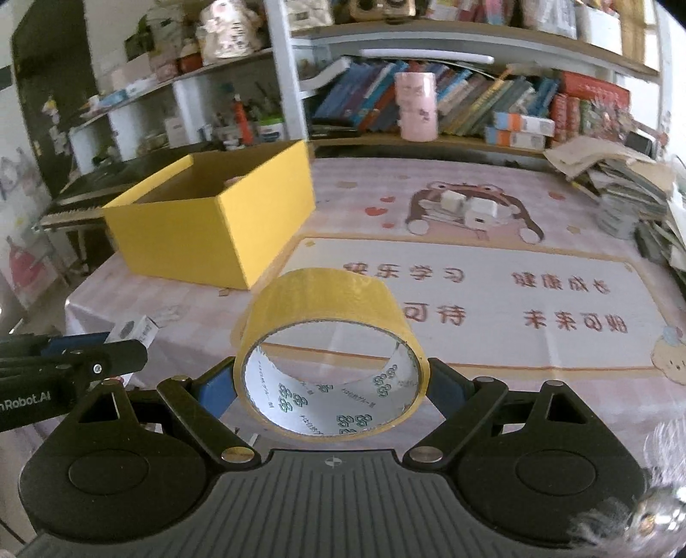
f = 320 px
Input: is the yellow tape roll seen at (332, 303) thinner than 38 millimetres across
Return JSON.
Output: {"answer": false}
